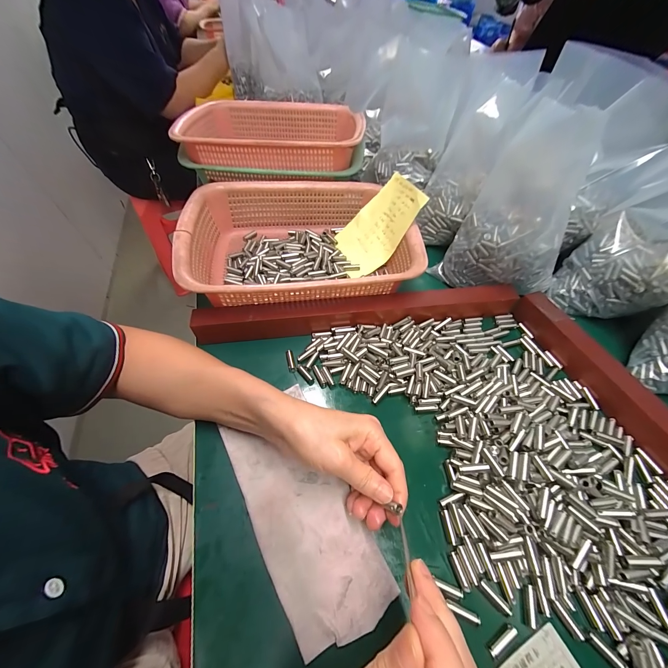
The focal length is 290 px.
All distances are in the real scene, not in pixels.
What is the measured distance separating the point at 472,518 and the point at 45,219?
172.5 cm

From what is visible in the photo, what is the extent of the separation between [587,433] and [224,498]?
35.8cm

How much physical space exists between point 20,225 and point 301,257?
1.46 metres

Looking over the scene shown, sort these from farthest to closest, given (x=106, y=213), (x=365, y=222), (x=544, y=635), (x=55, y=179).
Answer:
(x=106, y=213) → (x=55, y=179) → (x=365, y=222) → (x=544, y=635)

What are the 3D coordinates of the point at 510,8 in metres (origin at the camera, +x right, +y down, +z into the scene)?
(0.512, -0.947, 0.831)

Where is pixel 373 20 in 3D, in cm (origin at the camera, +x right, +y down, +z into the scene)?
(9.1, -72.2, 65.8)

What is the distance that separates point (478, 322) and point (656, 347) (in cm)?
17.9

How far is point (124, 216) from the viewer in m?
1.30

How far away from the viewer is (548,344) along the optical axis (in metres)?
0.36

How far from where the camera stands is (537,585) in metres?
0.22

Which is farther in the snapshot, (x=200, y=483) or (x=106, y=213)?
(x=106, y=213)

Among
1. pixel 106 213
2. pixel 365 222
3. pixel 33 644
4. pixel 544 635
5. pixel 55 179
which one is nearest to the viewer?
pixel 33 644

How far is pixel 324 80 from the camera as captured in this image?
2.063 ft

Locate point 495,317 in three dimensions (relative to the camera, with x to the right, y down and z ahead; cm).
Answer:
(21.7, -2.3, 38.5)

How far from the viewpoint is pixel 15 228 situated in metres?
1.15

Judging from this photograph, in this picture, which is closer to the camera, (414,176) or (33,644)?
(33,644)

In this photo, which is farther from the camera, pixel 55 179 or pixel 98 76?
pixel 55 179

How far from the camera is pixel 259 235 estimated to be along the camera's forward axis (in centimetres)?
45.5

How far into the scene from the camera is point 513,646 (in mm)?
201

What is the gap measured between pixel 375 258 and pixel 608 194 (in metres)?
0.30

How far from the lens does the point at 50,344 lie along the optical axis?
21.3 centimetres

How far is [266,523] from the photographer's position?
0.24 meters

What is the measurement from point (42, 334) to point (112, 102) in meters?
0.94
